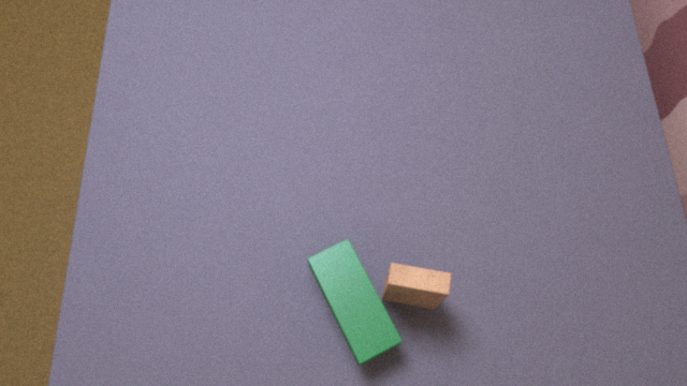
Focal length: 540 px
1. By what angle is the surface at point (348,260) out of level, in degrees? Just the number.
0
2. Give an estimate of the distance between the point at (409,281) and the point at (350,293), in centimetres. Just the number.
8.9
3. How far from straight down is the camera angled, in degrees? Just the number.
21
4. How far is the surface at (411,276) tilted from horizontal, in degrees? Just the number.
0
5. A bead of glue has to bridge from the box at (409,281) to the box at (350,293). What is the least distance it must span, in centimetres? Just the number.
0.8
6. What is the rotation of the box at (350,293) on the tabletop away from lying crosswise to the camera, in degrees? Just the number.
63
